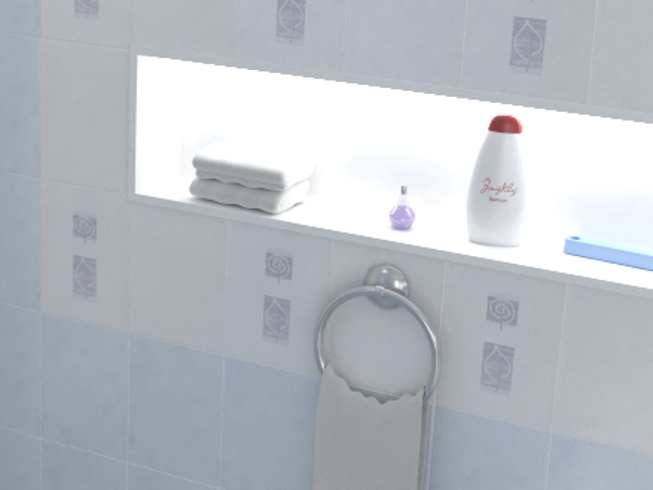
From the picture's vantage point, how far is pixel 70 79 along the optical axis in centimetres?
298

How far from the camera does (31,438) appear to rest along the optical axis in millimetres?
3301

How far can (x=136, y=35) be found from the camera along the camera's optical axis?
288 centimetres

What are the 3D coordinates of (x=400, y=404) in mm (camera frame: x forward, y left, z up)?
(2769, -155, -331)

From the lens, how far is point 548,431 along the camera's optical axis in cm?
271

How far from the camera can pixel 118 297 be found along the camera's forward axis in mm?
3080

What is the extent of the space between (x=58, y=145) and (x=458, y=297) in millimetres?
1008

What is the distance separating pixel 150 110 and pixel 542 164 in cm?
89

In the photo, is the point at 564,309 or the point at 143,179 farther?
the point at 143,179

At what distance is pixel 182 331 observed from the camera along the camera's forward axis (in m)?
3.03

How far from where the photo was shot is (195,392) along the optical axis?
3.06 metres

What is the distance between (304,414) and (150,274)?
48cm

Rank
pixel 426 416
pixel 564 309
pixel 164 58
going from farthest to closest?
1. pixel 164 58
2. pixel 426 416
3. pixel 564 309

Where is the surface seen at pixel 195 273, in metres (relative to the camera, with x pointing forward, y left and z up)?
(2.97, 0.30, -0.06)

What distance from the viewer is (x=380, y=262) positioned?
2.77 meters

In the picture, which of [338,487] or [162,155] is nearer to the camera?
[338,487]

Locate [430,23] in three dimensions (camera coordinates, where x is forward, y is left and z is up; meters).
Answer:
(2.59, -0.21, 0.44)

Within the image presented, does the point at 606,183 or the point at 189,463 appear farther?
the point at 189,463

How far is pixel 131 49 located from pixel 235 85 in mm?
268

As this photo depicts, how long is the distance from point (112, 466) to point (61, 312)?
40cm

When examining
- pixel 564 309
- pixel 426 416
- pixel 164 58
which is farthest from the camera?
pixel 164 58

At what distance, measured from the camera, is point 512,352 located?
106 inches

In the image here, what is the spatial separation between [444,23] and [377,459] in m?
0.93
